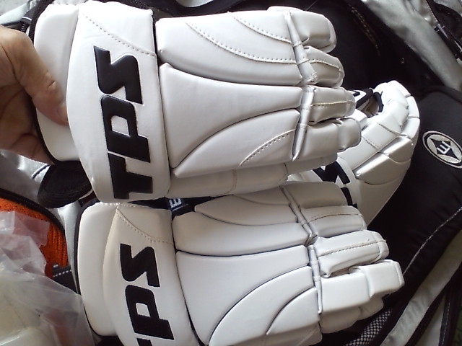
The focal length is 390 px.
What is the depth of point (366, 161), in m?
0.52
